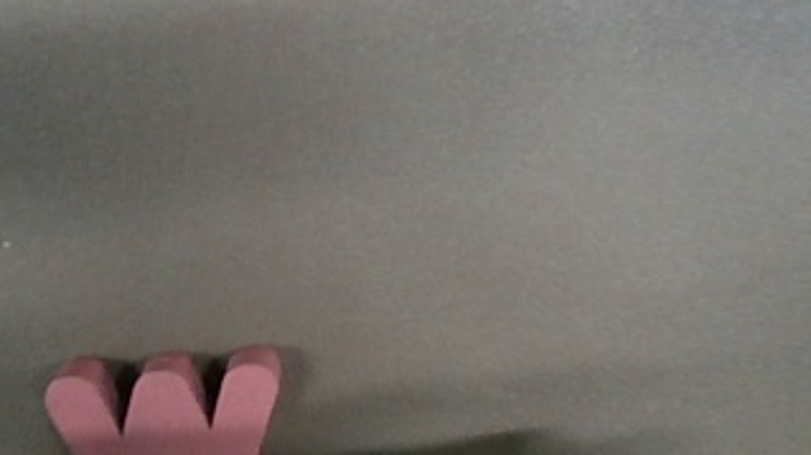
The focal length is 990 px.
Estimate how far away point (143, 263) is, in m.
0.154
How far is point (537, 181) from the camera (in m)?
0.153
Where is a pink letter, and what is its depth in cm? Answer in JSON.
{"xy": [125, 453], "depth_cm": 14.9}
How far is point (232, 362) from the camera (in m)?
0.152
